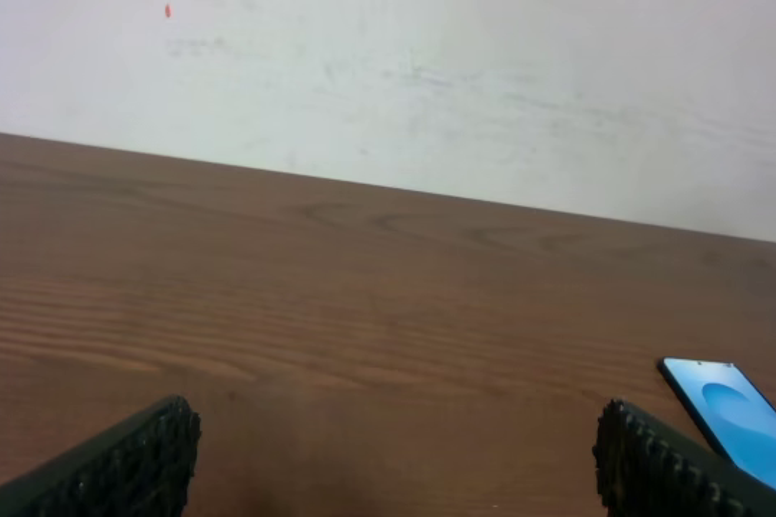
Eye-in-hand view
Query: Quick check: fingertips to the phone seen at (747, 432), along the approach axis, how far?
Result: 179 mm
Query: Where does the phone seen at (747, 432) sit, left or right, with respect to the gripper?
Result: Right
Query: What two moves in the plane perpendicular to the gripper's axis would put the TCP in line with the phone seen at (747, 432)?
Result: 255 mm to the right, then 192 mm down
